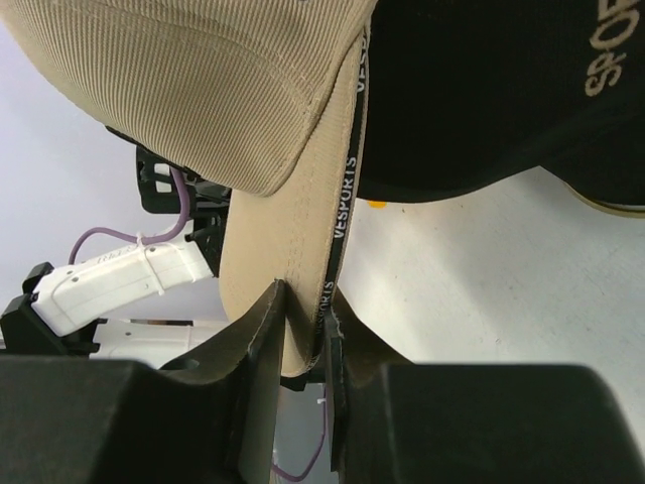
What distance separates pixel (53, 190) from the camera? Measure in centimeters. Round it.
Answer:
66 centimeters
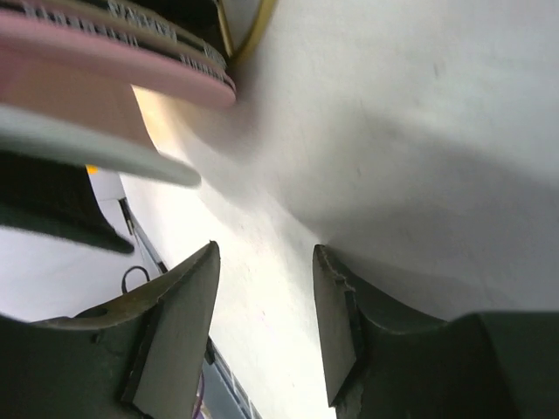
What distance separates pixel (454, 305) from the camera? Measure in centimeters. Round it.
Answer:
10 centimeters
